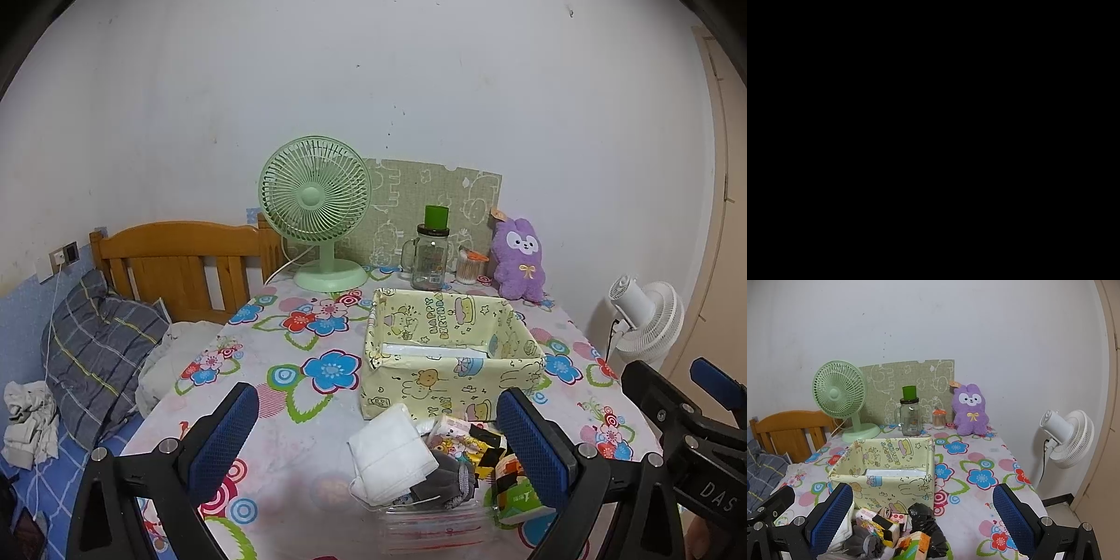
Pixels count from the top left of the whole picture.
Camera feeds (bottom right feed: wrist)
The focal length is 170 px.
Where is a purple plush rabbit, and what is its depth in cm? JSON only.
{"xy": [970, 410], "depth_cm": 61.2}
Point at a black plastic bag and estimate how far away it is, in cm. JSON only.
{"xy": [927, 525], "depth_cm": 25.1}
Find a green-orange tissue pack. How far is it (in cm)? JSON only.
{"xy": [910, 556], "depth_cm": 18.6}
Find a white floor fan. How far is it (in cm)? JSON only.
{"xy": [1066, 438], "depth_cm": 54.1}
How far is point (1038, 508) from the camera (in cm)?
27.4
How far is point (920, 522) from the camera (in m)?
0.249
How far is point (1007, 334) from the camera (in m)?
0.581
